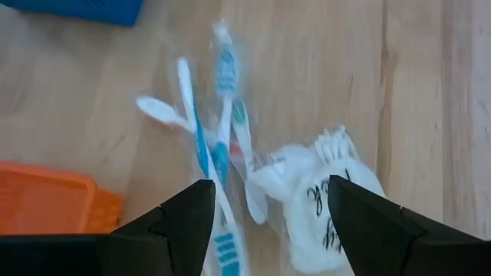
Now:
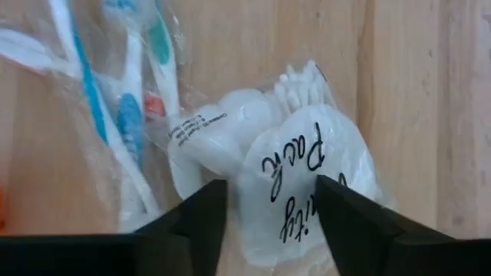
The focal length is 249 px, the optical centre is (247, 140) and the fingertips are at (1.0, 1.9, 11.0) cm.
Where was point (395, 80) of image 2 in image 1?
[408, 144]
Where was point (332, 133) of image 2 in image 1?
[356, 180]
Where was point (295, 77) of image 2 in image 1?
[329, 137]
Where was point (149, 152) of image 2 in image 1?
[232, 181]
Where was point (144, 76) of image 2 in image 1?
[231, 130]
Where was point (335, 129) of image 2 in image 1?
[360, 175]
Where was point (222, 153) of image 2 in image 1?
[279, 185]
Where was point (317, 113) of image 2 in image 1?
[345, 163]
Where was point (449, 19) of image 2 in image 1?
[450, 103]
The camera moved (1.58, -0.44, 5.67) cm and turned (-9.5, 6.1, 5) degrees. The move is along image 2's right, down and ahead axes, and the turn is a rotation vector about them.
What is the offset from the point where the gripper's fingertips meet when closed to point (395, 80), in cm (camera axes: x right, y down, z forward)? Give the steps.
Match in image 1: (408, 144)
Lens distortion: small
With the camera's turn undone = (408, 144) rotated by (9.5, -6.1, -5) degrees = (373, 91)
Shift in x = 373 - 395 = -22 px
Pixels from centre = 373 - 247 = 126 px
Depth = (focal length × move right - pixels from centre × move ahead) / shift = (249 × 1.58 - 126 × 5.67) / (-22) = (393.42 - 714.42) / (-22) = -321 / (-22) = 14.6 cm
Right of the camera = (x - centre x) × depth / focal length = (395 - 247) × 14.6 / 249 = 8.7 cm
Down from the camera = (y - centre y) × depth / focal length = (80 - 140) × 14.6 / 249 = -3.5 cm
From the fingertips = (right, down, depth) - fingertips = (8.7, -3.5, 14.6) - (1.0, 1.9, 11.0) = (7.7, -5.4, 3.6) cm
If I closed now, would that point be between the fingertips? no
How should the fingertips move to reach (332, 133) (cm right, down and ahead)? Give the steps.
Match in image 1: (356, 180)
Lens distortion: small
With the camera's turn undone = (356, 180) rotated by (9.5, -6.1, -5) degrees = (326, 130)
Shift in x = 326 - 332 = -6 px, too small to triangulate
Depth ≈ 10.8 cm
Right of the camera = (x - centre x) × depth / focal length = (332 - 247) × 10.8 / 249 = 3.7 cm
Down from the camera = (y - centre y) × depth / focal length = (133 - 140) × 10.8 / 249 = -0.3 cm
From the fingertips = (right, down, depth) - fingertips = (3.7, -0.3, 10.8) - (1.0, 1.9, 11.0) = (2.7, -2.2, -0.2) cm
If I closed now, would that point be between the fingertips? no
